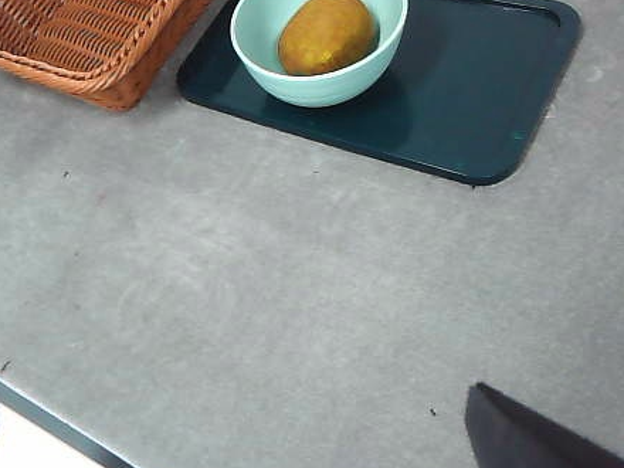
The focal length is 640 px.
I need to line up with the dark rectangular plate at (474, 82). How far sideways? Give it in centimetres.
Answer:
16.8 cm right.
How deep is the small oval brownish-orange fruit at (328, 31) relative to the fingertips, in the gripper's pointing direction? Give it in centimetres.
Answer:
Around 35.9 cm.
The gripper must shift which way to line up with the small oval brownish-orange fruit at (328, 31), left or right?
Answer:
Right.
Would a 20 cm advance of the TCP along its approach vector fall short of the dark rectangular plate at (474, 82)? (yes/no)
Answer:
Yes.
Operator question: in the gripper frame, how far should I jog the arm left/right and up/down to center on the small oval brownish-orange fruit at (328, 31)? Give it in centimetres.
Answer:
6.6 cm right / 5.4 cm up.
